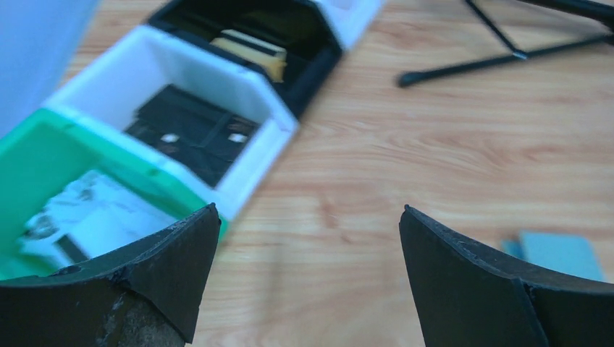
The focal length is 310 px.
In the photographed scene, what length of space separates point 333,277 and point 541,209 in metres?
0.228

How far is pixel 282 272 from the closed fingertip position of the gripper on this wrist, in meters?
0.153

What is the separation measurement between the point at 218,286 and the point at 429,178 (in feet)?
0.772

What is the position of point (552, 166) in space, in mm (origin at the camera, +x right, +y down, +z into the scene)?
(266, -11, 343)

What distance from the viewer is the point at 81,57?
388 mm

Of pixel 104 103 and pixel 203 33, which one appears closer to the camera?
pixel 104 103

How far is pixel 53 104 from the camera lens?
25.8 centimetres

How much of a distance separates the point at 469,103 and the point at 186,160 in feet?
1.095

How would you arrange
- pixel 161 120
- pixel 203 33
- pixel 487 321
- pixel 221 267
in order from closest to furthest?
pixel 487 321
pixel 221 267
pixel 161 120
pixel 203 33

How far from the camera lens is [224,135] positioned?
325mm

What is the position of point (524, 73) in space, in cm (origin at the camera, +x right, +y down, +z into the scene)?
(27.9, -13.6, 40.8)

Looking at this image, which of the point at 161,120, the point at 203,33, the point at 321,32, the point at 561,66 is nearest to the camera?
the point at 161,120

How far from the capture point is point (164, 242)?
9.7 centimetres

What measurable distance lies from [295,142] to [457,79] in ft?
0.750

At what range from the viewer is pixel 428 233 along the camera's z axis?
115 millimetres

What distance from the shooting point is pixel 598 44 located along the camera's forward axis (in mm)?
413

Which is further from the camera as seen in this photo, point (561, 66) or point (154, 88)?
point (561, 66)

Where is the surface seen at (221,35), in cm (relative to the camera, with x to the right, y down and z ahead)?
(-11.9, -18.4, 40.5)

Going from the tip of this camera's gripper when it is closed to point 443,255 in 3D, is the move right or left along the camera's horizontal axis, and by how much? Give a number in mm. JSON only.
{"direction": "right", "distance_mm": 44}

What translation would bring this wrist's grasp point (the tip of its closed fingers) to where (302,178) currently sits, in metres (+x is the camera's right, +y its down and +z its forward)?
(-0.009, -0.015, 0.177)

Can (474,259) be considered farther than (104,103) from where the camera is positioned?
No

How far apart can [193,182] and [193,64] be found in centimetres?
13.3

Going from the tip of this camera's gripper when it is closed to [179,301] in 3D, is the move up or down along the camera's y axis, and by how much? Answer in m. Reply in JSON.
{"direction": "down", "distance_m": 0.025}

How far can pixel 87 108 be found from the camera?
28.3 centimetres

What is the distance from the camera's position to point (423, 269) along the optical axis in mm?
119

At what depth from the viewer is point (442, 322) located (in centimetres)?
10.3
